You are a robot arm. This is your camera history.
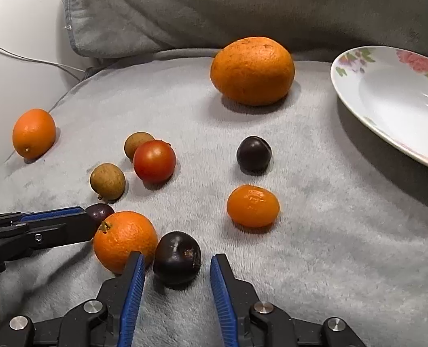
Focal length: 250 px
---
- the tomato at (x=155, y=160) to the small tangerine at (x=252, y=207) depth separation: 3.8cm
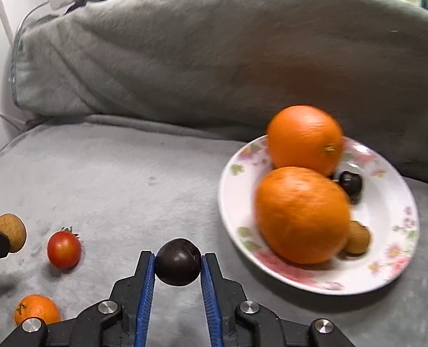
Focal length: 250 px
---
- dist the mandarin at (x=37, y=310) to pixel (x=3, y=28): 51.6cm
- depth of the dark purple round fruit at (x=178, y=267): 10.6cm
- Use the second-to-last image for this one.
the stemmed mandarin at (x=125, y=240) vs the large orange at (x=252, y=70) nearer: The stemmed mandarin
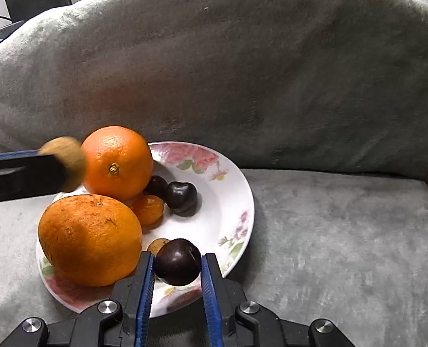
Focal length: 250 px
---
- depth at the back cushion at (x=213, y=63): 19.3cm
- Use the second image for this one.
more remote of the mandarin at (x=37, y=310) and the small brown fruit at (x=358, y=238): The small brown fruit
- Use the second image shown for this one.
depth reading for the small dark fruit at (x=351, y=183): 20.5cm
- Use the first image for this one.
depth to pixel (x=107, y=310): 6.9cm
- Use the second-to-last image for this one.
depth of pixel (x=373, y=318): 13.1cm
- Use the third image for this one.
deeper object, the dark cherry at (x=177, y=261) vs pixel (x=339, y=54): Pixel (x=339, y=54)
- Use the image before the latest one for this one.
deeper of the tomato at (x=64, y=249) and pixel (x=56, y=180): Pixel (x=56, y=180)
